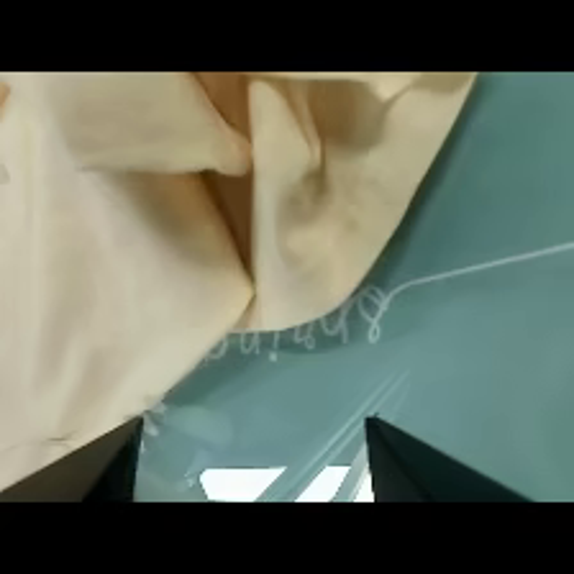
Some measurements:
Question: Camera-to-point column 362, row 390 range (mm)? Format: JSON
Answer: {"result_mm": 237}

Question: Let me know the depth of point column 388, row 370. In mm, please. Format: JSON
Answer: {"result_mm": 227}

Question: Which one is more distant from the lens: point column 155, row 411 or point column 416, row 260? Format: JSON
Answer: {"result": "point column 155, row 411"}

Question: Is distance camera to point column 267, row 377 smaller than 160 millimeters? Format: JSON
Answer: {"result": false}

Question: distance from camera to point column 319, row 336 (mm)? Format: JSON
Answer: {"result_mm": 239}

Question: Give me the depth of point column 411, row 393. In mm, please. Format: JSON
Answer: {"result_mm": 225}

Question: Point column 362, row 390 and point column 319, row 336: distance (mm)? Format: JSON
Answer: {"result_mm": 28}

